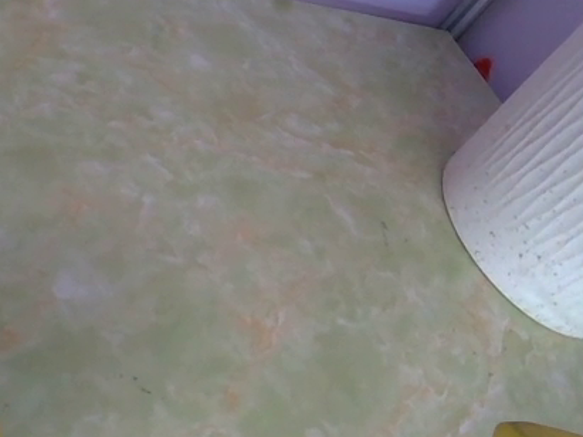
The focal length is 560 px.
Query: Find the distance between pixel <382, 112> and the camera.
a: 0.14 metres
b: 0.28 metres
c: 0.58 metres
Result: c: 0.58 metres
Query: nearer the camera? pixel <514, 64> or pixel <501, 178>
a: pixel <514, 64>
b: pixel <501, 178>
Result: b: pixel <501, 178>
Query: How far is pixel <491, 170> from where the picture was taken?
a: 0.23 metres
b: 0.49 metres
Result: b: 0.49 metres
Query: Let me check the distance from pixel <251, 19> to pixel <501, 178>.
a: 0.28 metres
b: 0.09 metres
c: 0.16 metres
Result: a: 0.28 metres
